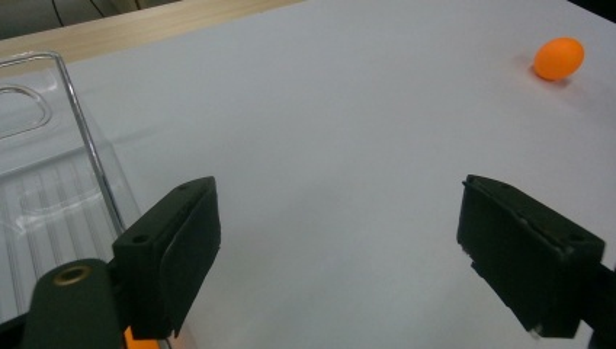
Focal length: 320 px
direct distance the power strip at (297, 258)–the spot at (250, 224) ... not in frame
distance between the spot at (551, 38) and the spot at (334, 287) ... 0.408 meters
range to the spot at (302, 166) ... 0.237 meters
